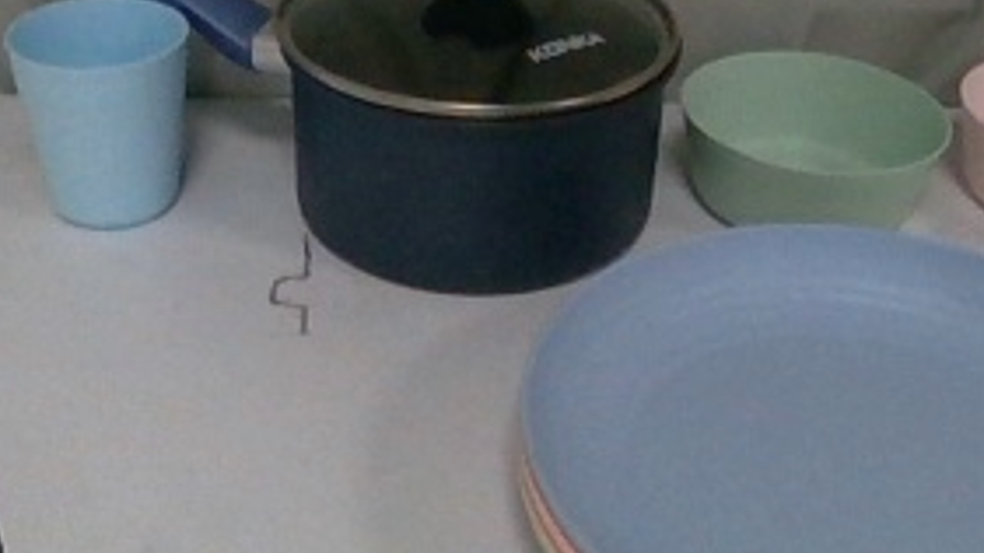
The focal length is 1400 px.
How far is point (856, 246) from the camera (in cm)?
52.9
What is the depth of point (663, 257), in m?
0.519
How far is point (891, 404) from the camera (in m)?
0.495
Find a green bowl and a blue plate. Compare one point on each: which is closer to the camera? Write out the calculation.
Green bowl: at (803, 138), depth ≈ 67.8 cm
Blue plate: at (866, 456), depth ≈ 47.4 cm
Compare the depths: 47.4 < 67.8
Closer: blue plate
